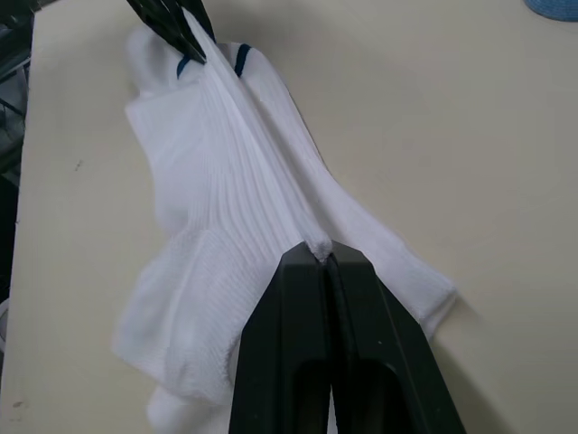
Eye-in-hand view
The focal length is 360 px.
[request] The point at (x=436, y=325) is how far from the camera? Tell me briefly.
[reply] Roughly 10.5 centimetres.
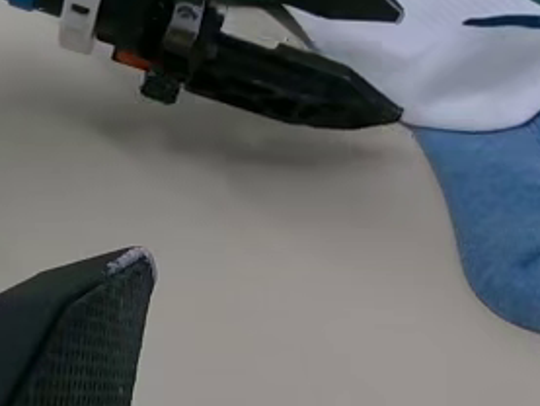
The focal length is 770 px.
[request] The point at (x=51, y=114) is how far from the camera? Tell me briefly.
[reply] Roughly 29.3 centimetres.
